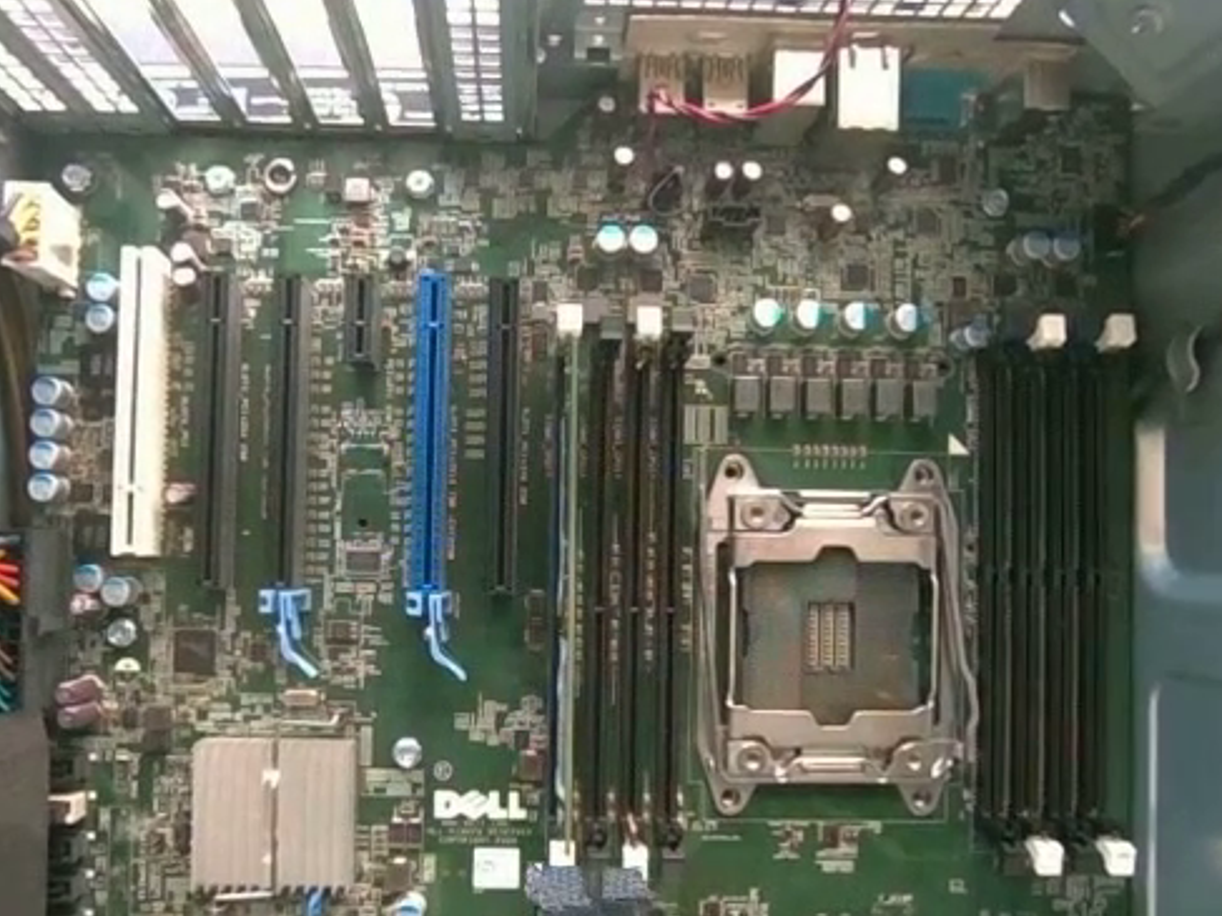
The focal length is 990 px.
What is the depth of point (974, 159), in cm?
29.9
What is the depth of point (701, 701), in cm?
28.8
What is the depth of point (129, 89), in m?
0.27
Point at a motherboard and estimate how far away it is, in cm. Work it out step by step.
Location: (528, 495)
Edges: (79, 592), (1126, 576)
Apparent size = √((1126 − 79)² + (592 − 576)²) = 1047 px
Actual size ≈ 30.8 cm
Distance from the camera = focal length × actual size / apparent size = 990 × 30.8 / 1047 = 29.1 cm
